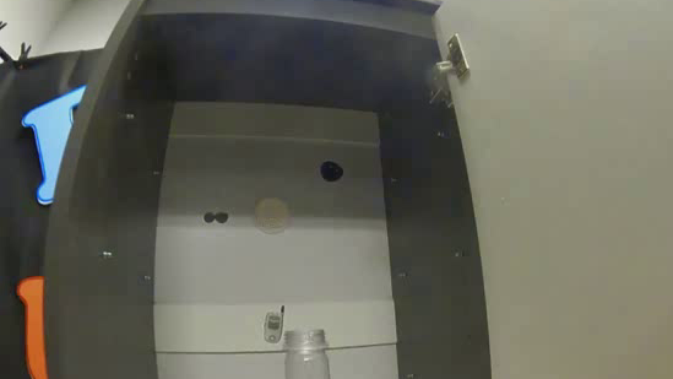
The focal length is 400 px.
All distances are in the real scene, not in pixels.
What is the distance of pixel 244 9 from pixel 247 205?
0.969 ft

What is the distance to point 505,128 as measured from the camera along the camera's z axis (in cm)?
30.6

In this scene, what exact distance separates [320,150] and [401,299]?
277mm

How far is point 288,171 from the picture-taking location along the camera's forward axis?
0.569 metres

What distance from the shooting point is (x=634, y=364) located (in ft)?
0.522

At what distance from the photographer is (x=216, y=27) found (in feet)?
1.246

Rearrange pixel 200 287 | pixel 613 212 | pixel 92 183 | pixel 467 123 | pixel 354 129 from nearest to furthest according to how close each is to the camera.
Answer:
pixel 613 212 < pixel 92 183 < pixel 467 123 < pixel 200 287 < pixel 354 129

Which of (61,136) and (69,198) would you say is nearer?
(69,198)

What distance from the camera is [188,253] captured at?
0.489m

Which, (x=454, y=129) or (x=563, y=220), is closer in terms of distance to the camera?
(x=563, y=220)

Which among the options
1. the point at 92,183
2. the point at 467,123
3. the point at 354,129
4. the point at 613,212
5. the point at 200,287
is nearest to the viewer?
the point at 613,212

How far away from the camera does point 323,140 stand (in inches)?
23.68

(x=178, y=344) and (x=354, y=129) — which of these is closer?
(x=178, y=344)

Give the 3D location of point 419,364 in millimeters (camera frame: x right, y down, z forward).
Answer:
(100, 241, 425)

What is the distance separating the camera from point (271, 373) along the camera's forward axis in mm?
447

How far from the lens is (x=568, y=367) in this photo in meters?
0.209

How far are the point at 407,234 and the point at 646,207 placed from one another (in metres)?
0.334

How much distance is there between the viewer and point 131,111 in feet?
1.160

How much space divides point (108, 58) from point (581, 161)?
37.5cm

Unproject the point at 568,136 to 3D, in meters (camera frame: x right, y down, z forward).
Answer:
(0.159, -0.048, 0.238)

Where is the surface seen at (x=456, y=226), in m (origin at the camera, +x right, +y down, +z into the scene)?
(0.120, 0.040, 0.376)

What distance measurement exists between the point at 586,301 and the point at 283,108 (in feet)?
1.708

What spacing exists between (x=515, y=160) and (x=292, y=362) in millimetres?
255
